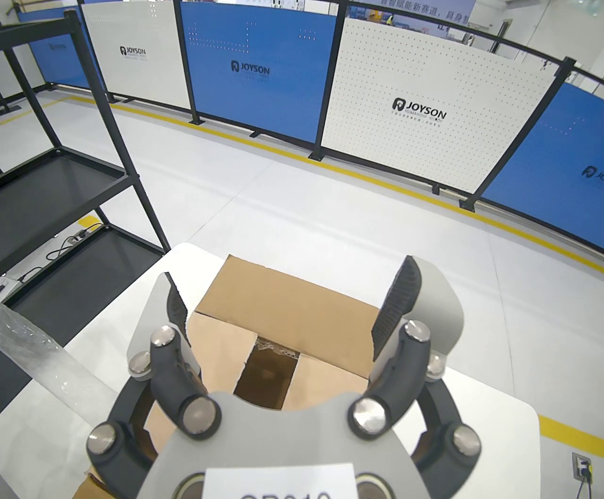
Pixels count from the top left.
| the black rack at (46, 188) distance from the point at (225, 101) (m) | 2.17 |
| camera range to the black rack at (46, 188) (m) | 0.54 |
| the point at (234, 108) z distance from camera (m) | 2.27 |
